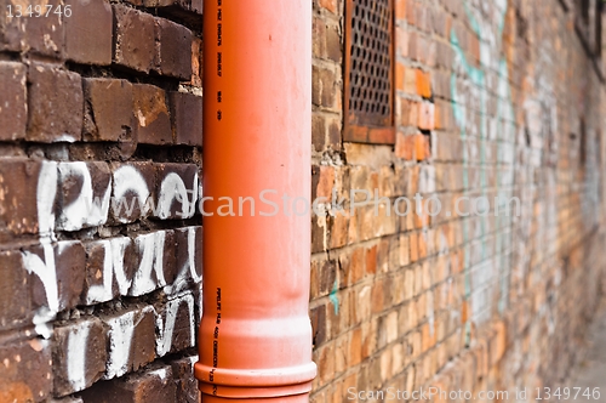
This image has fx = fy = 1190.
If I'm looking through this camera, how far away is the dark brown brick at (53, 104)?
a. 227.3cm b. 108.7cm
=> b
